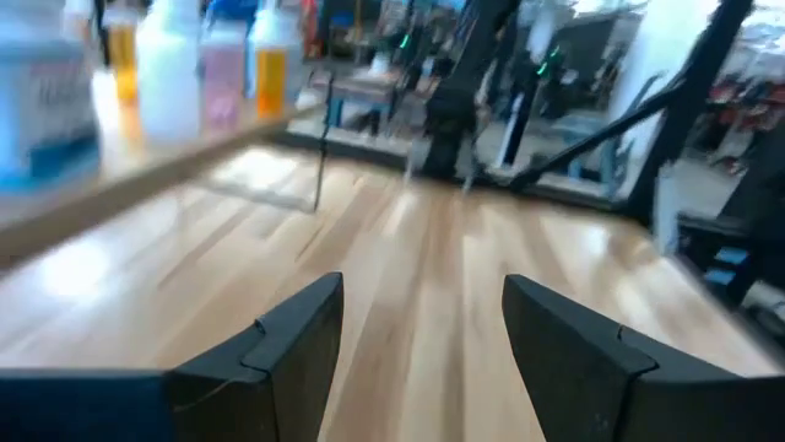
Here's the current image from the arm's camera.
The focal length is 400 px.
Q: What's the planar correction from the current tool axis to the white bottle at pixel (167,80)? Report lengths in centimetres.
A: 14.3 centimetres left, 5.6 centimetres up
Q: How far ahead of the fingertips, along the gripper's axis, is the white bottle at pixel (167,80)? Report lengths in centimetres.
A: 14.7 centimetres
